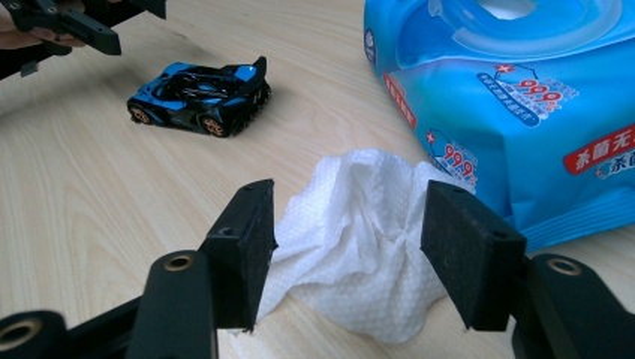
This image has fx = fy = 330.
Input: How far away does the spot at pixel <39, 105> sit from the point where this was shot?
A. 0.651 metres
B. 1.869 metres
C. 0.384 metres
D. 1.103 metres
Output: C
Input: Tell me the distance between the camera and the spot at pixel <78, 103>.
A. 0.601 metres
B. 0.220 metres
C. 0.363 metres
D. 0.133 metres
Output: C
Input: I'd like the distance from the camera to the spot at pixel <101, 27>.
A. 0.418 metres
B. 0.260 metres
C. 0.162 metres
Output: B
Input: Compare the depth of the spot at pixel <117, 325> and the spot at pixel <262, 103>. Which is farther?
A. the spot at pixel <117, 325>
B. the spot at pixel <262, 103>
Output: B
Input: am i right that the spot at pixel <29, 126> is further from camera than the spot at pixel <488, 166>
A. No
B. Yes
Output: B
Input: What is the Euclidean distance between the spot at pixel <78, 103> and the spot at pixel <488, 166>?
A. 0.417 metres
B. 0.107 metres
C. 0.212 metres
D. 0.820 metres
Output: A
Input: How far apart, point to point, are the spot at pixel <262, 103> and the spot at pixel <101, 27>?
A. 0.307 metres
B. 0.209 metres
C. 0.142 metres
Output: C
